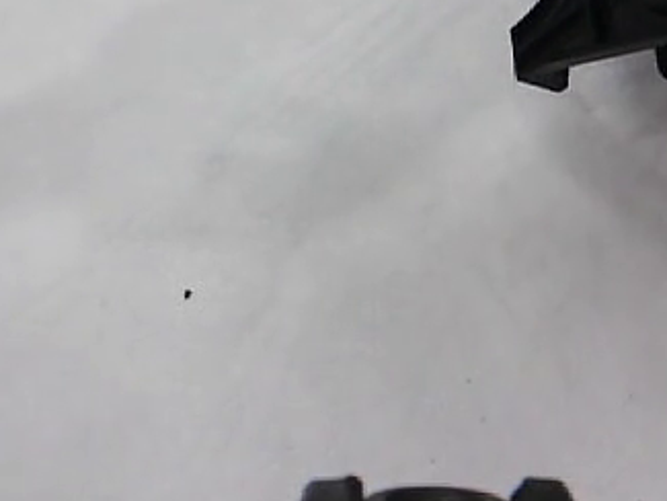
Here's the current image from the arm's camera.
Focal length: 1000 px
Question: Estimate, in the real 3D scene, the distance from the spot at (571, 403) to the spot at (282, 224).
A) 18.0 inches
B) 9.5 inches
C) 5.0 inches
D) 2.6 inches
Answer: C) 5.0 inches

Question: Estimate, in the real 3D scene, the distance from the spot at (5, 165) to the spot at (425, 48).
A) 5.1 inches
B) 3.6 inches
C) 7.2 inches
D) 10.2 inches
Answer: C) 7.2 inches

Question: Estimate, in the real 3D scene, the distance from the spot at (602, 456) to the spot at (290, 257).
A) 5.2 inches
B) 2.8 inches
Answer: A) 5.2 inches

Question: What's the range from the camera to the spot at (290, 257)?
A) 14.6 inches
B) 6.9 inches
Answer: A) 14.6 inches

Question: Depth-wise, how much farther is the spot at (425, 48) than the spot at (602, 456)?
A) 2.8 inches
B) 5.5 inches
Answer: A) 2.8 inches

